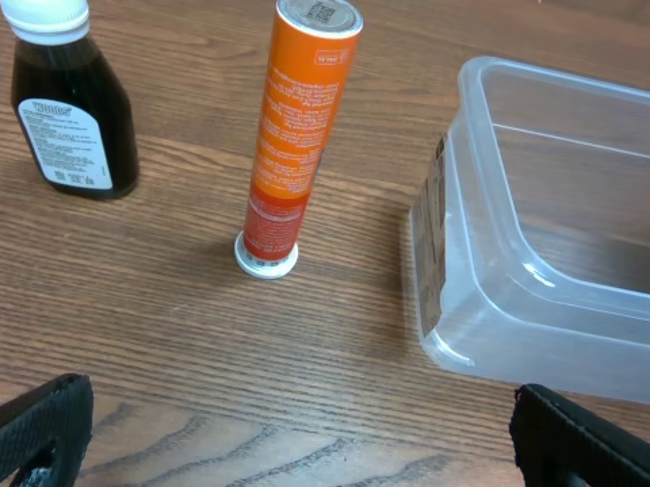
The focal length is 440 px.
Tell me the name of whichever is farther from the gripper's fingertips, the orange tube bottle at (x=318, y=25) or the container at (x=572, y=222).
The container.
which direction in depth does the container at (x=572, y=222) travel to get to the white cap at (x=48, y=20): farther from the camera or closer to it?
Closer.
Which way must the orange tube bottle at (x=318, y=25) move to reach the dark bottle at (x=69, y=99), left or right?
Left.
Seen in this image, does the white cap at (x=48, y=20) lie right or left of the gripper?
Left.
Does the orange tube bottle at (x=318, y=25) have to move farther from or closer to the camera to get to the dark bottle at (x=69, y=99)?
Farther.
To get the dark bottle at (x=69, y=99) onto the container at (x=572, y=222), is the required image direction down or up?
Down.
